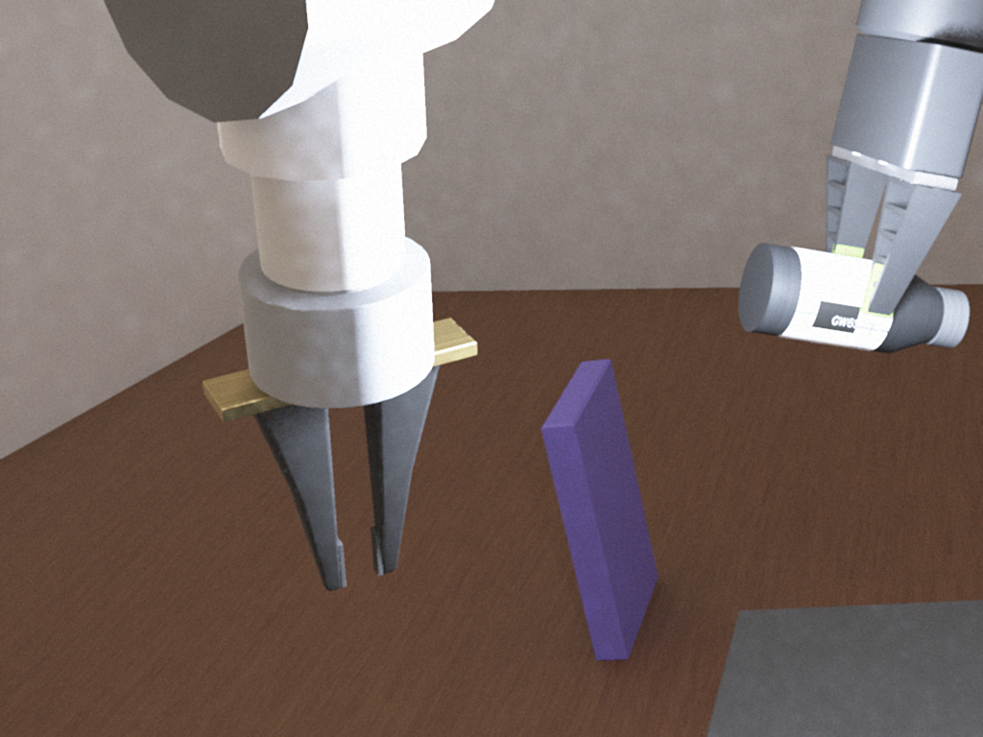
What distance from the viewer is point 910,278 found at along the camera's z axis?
71.2 centimetres

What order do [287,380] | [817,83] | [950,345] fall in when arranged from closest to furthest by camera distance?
[287,380] < [950,345] < [817,83]

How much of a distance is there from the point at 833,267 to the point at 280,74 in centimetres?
36.9

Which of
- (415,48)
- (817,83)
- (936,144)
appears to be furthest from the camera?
(817,83)

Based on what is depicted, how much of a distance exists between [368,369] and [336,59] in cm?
12.2

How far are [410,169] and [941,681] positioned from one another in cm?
335.6

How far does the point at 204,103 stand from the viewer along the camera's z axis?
1.554 feet

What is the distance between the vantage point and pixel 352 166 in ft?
1.615

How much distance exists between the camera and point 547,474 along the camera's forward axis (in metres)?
2.953

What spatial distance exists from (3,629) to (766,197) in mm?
1999

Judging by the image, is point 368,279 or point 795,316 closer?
point 368,279

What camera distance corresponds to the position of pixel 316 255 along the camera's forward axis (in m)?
0.516

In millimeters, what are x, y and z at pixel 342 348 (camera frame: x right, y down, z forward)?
(-53, -7, 525)

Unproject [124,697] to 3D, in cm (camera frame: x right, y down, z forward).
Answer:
(-62.1, 55.6, 250.5)

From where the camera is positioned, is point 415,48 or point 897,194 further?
point 897,194

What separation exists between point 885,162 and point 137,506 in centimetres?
279.5

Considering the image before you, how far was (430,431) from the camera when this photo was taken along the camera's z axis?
331.5 centimetres

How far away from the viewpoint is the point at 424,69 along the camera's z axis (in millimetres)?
4028

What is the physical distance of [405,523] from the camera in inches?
113.88

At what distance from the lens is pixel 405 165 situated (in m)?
4.206

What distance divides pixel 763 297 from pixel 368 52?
31.9 cm

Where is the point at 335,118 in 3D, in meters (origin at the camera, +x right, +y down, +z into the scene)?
(-0.051, -0.081, 0.482)

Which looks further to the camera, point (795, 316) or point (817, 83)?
point (817, 83)
